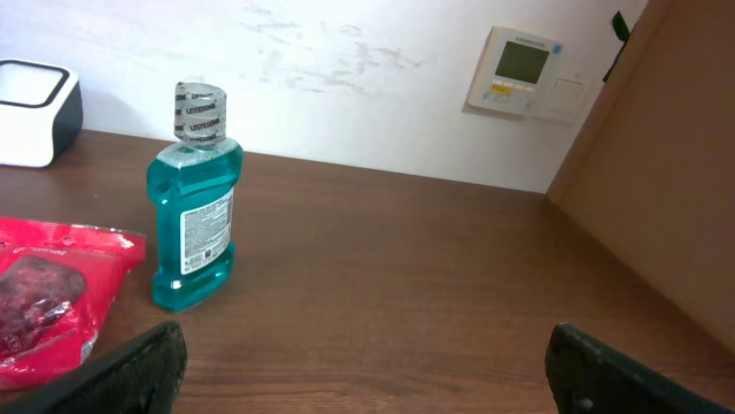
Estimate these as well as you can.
The distance from the fingertips to the red snack packet is 28 cm.
